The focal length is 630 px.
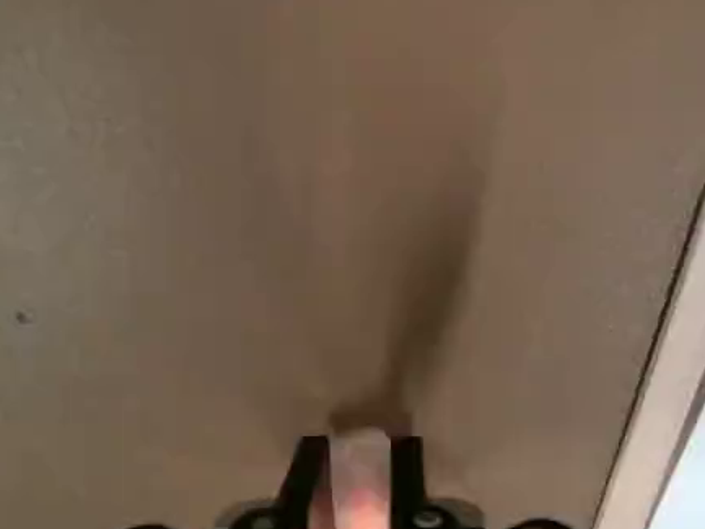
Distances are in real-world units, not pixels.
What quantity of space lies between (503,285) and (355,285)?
0.035 meters

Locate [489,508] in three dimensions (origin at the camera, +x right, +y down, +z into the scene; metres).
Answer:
(0.037, 0.066, 0.171)

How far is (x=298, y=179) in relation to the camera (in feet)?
0.466

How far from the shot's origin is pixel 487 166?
134mm

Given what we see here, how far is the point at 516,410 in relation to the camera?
0.157 meters

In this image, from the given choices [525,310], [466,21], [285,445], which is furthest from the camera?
[285,445]

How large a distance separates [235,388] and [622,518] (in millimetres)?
108

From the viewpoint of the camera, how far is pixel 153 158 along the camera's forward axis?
0.145 m

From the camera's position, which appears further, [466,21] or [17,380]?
[17,380]

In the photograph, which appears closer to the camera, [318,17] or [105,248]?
[318,17]

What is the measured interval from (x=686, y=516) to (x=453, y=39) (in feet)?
0.446

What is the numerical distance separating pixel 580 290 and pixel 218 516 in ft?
0.395

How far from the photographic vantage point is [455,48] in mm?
126

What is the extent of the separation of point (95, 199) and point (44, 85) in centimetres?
2.7

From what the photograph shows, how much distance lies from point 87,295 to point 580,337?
122mm

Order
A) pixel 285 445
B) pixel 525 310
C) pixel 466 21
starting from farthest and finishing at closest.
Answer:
pixel 285 445 → pixel 525 310 → pixel 466 21

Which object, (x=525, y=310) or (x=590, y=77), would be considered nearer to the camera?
(x=590, y=77)

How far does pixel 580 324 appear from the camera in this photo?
14.6 centimetres

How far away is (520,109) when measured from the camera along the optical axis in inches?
5.05

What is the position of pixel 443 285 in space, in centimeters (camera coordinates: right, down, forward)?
(2.1, 0.5, 14.7)

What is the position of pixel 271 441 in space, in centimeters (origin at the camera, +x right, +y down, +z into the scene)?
(-2.2, 4.7, 17.3)

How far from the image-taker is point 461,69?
0.127 meters

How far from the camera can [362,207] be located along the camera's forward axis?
0.142m
